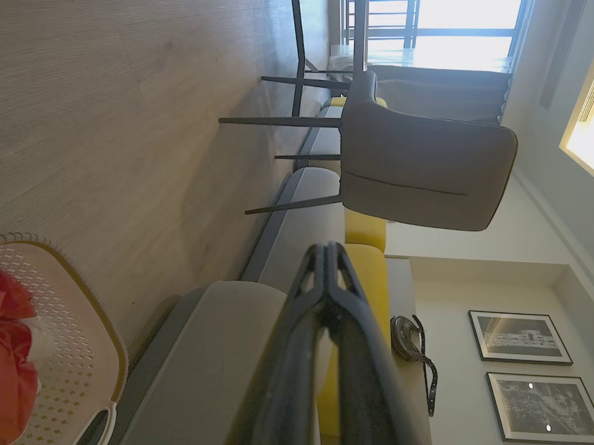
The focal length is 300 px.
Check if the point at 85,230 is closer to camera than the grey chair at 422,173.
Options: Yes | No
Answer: Yes
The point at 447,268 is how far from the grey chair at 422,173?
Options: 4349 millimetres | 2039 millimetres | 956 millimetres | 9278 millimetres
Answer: 2039 millimetres
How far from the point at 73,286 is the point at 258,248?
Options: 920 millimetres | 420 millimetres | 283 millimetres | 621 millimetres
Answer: 920 millimetres
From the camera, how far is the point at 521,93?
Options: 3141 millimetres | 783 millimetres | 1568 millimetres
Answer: 3141 millimetres
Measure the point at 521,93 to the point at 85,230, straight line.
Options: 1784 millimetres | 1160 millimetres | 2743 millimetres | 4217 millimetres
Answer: 4217 millimetres
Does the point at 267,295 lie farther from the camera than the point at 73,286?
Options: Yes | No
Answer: Yes
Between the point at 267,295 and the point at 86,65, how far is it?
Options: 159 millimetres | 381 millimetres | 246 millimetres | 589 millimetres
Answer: 589 millimetres
